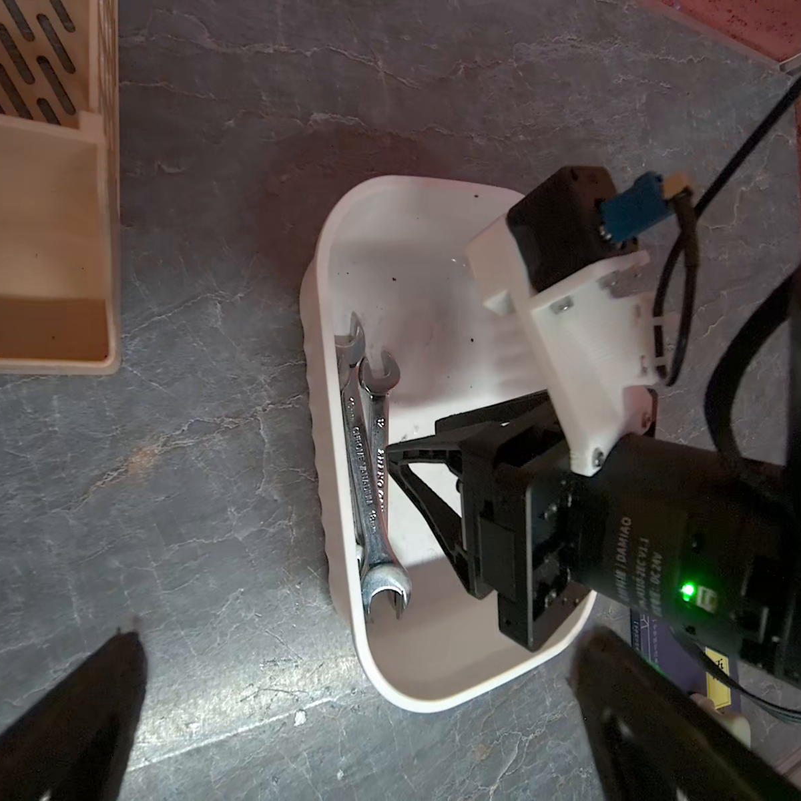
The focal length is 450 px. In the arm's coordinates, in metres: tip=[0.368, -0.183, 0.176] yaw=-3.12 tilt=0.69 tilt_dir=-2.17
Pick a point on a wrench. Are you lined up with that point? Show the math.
Wrench: pixel (381, 571)
Where the gripper would land if lowered vertically: (228, 519)
Gap right in the image ≈ 0.085 m
Gap up in the image ≈ -0.033 m
Image right, in the arm's axes = (cos(yaw), sin(yaw)) = (cos(-3.12), sin(-3.12)) = (-1.000, -0.022)
Image up, in the arm's axes = (-sin(yaw), cos(yaw)) = (0.022, -1.000)
Move = gap right × image right + gap up × image up = 0.085 × (-1.000, -0.022) + (-0.033) × (0.022, -1.000) = (-0.086, 0.031) m
New position = tip + move = (0.368, -0.183) + (-0.086, 0.031) = (0.282, -0.152) m
Length of the move = √((-0.086)² + 0.031²) = 0.091 m
Lined up (within 0.02 m)? 0.091 ≥ 0.02, so no
